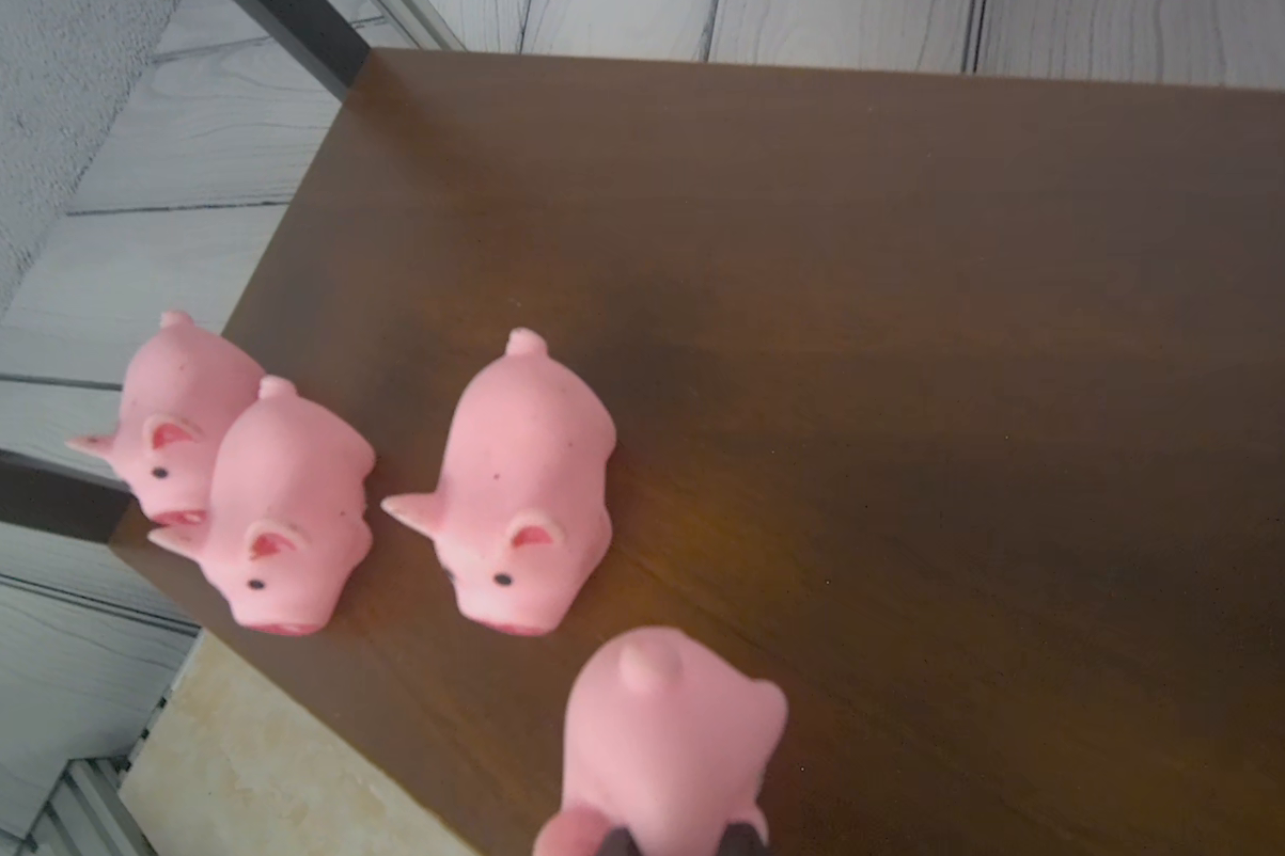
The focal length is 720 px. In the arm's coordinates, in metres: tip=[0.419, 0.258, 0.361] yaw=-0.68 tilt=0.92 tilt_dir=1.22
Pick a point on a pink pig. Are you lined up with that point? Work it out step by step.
Pink pig: at (280, 544)
Spot straight below the gripper: (721, 833)
Gap right in the image ≈ -0.094 m
Gap up in the image ≈ 0.043 m
Image right, in the arm's axes = (cos(yaw), sin(yaw)) = (cos(-0.68), sin(-0.68)) = (0.778, -0.629)
Image up, in the arm's axes = (-sin(yaw), cos(yaw)) = (0.629, 0.778)
Move = gap right × image right + gap up × image up = -0.094 × (0.778, -0.629) + 0.043 × (0.629, 0.778) = (-0.046, 0.093) m
Target = tip + move = (0.419, 0.258) + (-0.046, 0.093) = (0.373, 0.351) m
Length of the move = √((-0.046)² + 0.093²) = 0.104 m
Lined up (within 0.02 m)? 0.104 ≥ 0.02, so no
